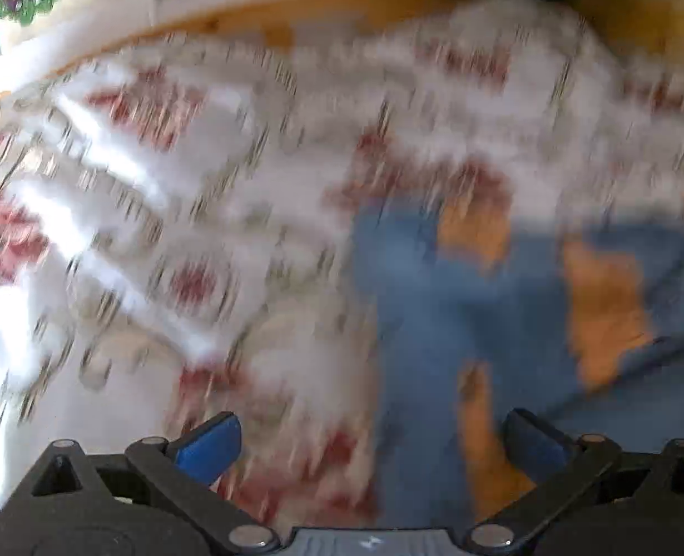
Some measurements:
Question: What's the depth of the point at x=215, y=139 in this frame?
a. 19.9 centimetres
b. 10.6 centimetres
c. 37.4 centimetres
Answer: c.

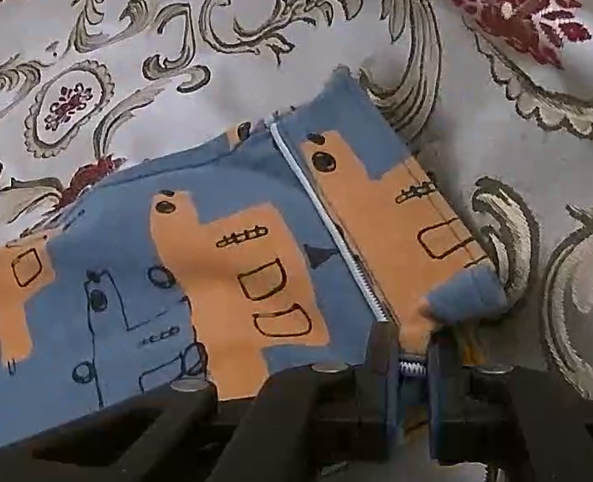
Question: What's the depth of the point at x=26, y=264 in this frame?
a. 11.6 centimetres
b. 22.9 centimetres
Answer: b.

